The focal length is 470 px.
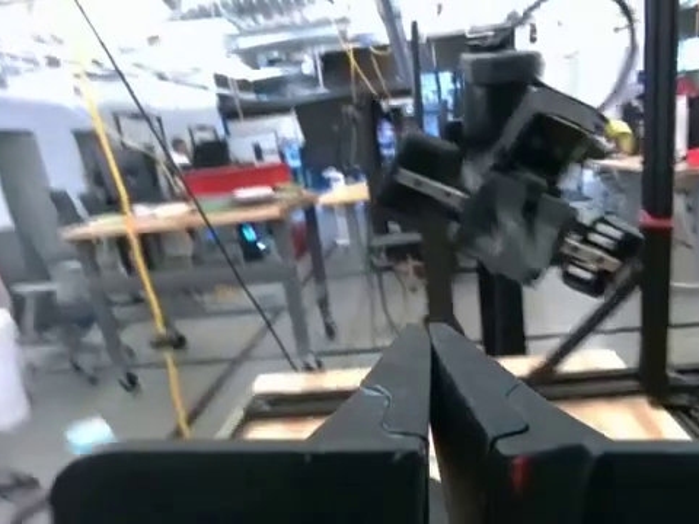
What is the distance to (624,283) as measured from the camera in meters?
0.753

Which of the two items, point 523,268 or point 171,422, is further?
point 171,422

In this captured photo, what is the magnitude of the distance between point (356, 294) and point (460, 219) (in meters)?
3.640

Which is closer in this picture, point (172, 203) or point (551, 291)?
point (172, 203)

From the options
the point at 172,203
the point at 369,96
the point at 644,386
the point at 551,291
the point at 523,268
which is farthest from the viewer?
the point at 551,291

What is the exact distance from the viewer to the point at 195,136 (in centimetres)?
499.2

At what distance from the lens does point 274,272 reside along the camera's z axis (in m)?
2.646

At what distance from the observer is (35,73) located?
483.2 centimetres

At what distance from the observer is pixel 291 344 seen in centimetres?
313.5

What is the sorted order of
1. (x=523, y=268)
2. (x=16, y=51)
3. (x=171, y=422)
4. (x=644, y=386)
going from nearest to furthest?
(x=523, y=268) < (x=644, y=386) < (x=171, y=422) < (x=16, y=51)

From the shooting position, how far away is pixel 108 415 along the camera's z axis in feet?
8.715

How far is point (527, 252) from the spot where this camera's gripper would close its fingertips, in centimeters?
20.3

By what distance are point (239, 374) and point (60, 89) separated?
12.580 ft

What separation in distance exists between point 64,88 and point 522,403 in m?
5.895

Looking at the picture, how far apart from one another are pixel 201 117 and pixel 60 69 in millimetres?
1395

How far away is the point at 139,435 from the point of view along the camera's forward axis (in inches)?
94.69

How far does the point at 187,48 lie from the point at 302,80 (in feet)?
3.821

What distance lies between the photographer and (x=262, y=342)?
10.947 ft

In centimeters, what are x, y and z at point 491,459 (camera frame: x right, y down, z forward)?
(1.8, 2.6, 5.9)

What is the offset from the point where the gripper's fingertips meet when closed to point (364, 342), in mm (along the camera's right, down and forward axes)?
(84, 498, 2924)

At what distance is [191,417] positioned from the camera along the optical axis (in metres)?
2.494

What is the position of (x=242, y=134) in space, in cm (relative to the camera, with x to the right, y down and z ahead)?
(-110.2, -132.5, 501.9)

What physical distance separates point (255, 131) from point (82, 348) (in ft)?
9.023

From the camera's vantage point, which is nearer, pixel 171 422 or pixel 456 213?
pixel 456 213

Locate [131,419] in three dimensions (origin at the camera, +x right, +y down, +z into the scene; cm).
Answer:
(-114.3, 83.4, 256.3)

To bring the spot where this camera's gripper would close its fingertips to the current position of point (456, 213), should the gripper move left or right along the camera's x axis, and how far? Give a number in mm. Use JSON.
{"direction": "right", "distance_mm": 56}

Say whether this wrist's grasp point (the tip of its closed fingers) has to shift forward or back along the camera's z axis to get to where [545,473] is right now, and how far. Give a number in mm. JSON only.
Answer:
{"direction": "back", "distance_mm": 64}
